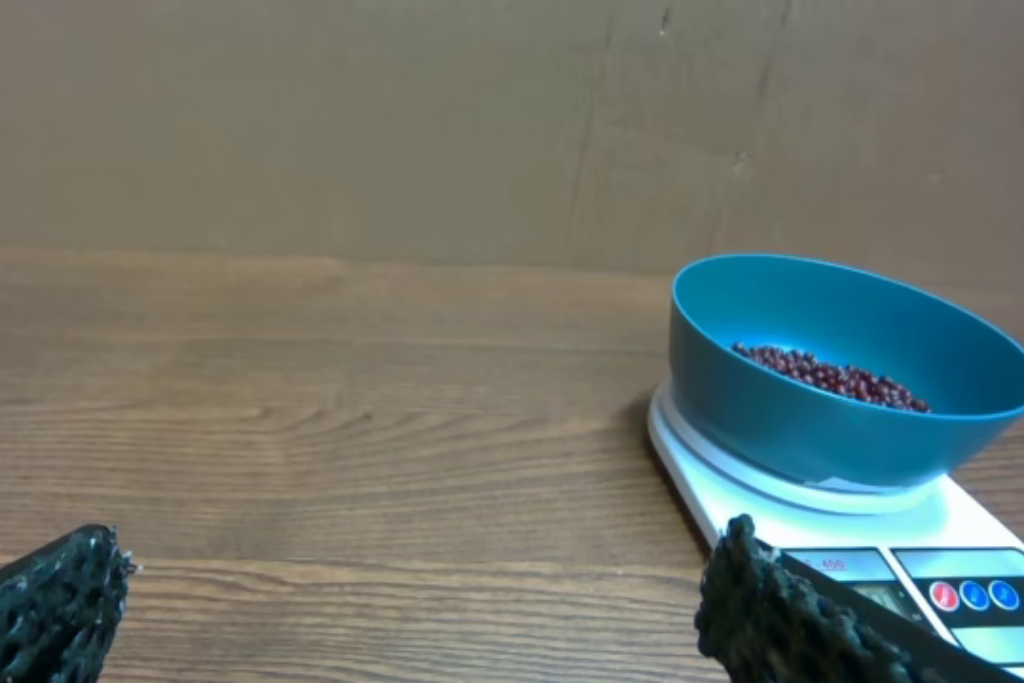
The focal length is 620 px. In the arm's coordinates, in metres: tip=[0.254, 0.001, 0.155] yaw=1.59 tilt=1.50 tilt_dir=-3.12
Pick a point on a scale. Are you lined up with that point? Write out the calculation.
Scale: pixel (909, 543)
Going straight down, the gripper lands: below the picture
Offset right in the picture: about 0.246 m
Offset up in the picture: about 0.145 m
Picture right, in the arm's axes = (cos(yaw), sin(yaw)) = (cos(1.59), sin(1.59)) = (-0.019, 1.000)
Picture up, in the arm's axes = (-sin(yaw), cos(yaw)) = (-1.000, -0.019)
Move = offset right * picture right + offset up * picture up = 0.246 * (-0.019, 1.000) + 0.145 * (-1.000, -0.019) = (-0.150, 0.243) m
New position = tip + move = (0.254, 0.001) + (-0.150, 0.243) = (0.104, 0.244) m
Distance to move = sqrt((-0.150)^2 + 0.243^2) = 0.286 m
Lined up (within 0.02 m)? 0.286 >= 0.02, so no
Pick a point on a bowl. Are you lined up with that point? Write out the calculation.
Bowl: pixel (757, 300)
Going straight down, the gripper lands: below the picture
Offset right in the picture: about 0.220 m
Offset up in the picture: about 0.294 m
Picture right, in the arm's axes = (cos(yaw), sin(yaw)) = (cos(1.59), sin(1.59)) = (-0.019, 1.000)
Picture up, in the arm's axes = (-sin(yaw), cos(yaw)) = (-1.000, -0.019)
Move = offset right * picture right + offset up * picture up = 0.220 * (-0.019, 1.000) + 0.294 * (-1.000, -0.019) = (-0.298, 0.214) m
New position = tip + move = (0.254, 0.001) + (-0.298, 0.214) = (-0.044, 0.215) m
Distance to move = sqrt((-0.298)^2 + 0.214^2) = 0.367 m
Lined up (within 0.02 m)? 0.367 >= 0.02, so no
